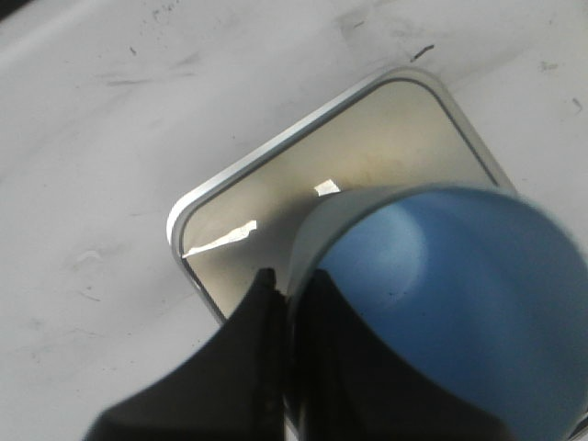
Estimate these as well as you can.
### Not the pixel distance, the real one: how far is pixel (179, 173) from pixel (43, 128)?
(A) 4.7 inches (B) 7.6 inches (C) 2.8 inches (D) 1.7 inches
(C) 2.8 inches

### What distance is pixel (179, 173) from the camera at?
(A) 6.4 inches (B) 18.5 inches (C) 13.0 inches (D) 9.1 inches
(D) 9.1 inches

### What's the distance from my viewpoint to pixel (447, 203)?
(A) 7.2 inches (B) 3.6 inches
(A) 7.2 inches

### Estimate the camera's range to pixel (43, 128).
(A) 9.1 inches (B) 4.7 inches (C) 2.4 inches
(A) 9.1 inches

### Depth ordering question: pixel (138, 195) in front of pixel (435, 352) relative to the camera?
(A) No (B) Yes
(A) No

